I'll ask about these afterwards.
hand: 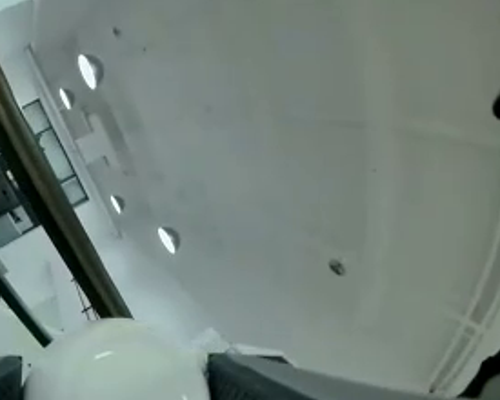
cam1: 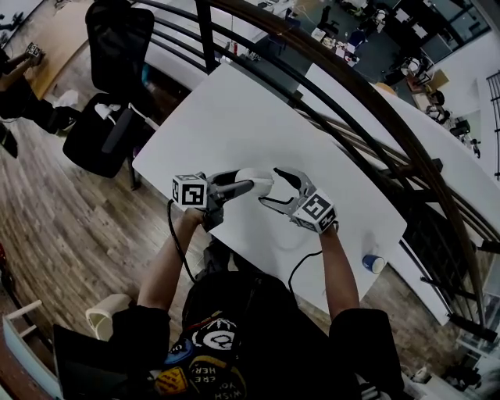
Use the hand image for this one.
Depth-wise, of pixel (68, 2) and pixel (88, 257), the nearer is pixel (88, 257).
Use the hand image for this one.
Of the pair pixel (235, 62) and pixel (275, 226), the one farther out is pixel (275, 226).
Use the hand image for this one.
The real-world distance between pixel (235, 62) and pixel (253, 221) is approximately 2.41m.
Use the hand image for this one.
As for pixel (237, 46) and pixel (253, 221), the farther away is pixel (253, 221).
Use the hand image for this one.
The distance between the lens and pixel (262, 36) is 3.14m.
